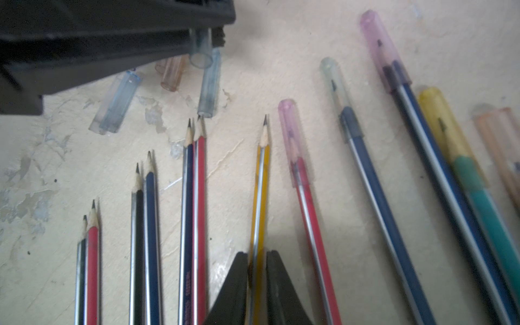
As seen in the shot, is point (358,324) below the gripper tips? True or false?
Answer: True.
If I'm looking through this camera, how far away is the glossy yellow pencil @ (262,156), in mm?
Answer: 107
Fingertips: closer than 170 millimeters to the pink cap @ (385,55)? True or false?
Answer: True.
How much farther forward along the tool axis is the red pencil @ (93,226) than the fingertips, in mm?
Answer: 32
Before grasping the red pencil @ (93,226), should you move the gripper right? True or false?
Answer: False.
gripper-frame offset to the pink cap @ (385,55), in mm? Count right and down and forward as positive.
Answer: 68, -91, 50
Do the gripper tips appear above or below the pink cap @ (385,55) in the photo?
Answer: Below.
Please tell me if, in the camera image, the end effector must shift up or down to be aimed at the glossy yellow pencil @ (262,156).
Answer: up
